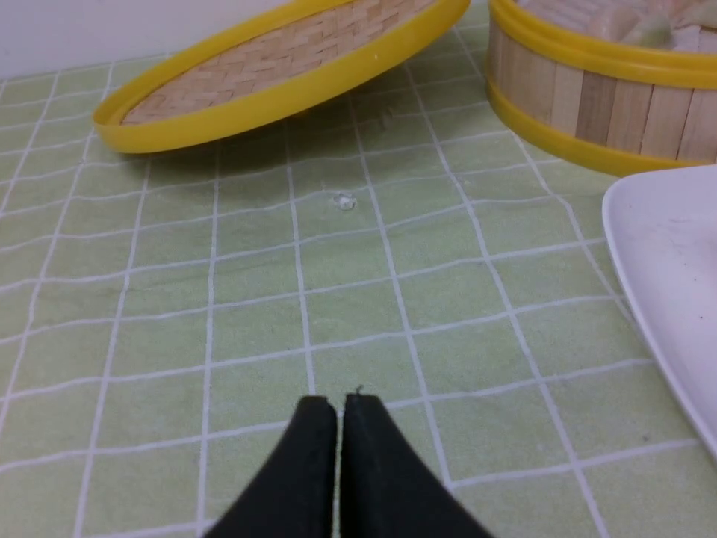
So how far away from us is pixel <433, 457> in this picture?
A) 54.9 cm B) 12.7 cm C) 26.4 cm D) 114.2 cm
C
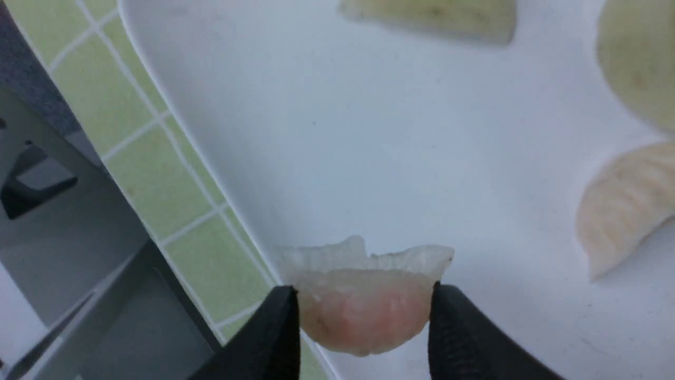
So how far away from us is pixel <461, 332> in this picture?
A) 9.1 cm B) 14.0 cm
A
